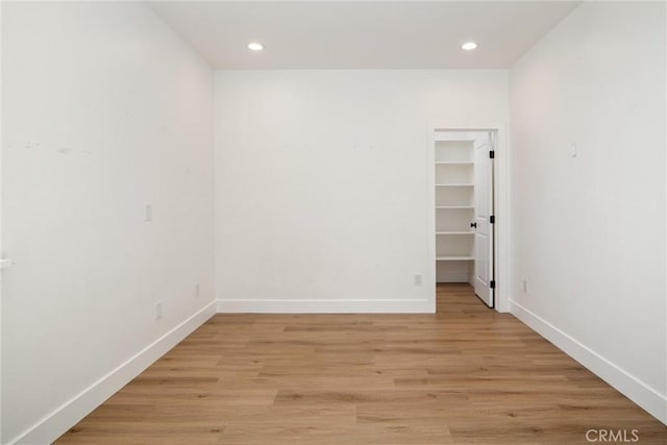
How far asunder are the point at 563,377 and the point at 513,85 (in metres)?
2.92

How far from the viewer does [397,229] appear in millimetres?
4176

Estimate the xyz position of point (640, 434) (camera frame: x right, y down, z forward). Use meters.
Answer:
(1.57, 1.08, 1.92)

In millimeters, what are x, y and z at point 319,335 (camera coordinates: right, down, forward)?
(-130, 1040, 3475)

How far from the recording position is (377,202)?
4.18 metres

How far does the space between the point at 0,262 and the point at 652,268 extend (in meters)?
3.24

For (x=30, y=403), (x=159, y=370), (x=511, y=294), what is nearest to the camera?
(x=30, y=403)

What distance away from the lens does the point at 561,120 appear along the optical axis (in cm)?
307

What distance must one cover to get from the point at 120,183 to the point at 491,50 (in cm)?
345

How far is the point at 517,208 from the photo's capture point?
3893 mm

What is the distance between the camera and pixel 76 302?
2.06 m

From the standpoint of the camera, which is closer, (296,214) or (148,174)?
(148,174)

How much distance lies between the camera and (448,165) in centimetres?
578

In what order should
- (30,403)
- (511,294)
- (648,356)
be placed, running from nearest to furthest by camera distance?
(30,403)
(648,356)
(511,294)

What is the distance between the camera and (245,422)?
2.04 m

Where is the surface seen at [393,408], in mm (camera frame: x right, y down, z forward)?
(347, 1073, 2176)

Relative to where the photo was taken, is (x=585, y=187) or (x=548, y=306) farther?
(x=548, y=306)

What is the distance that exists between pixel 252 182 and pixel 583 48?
320cm

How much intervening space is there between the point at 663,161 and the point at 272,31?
2.91m

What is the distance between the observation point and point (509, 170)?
13.4 feet

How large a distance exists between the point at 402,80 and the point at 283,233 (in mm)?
2147

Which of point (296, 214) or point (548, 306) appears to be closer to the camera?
point (548, 306)

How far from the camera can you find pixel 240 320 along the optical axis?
3951 millimetres
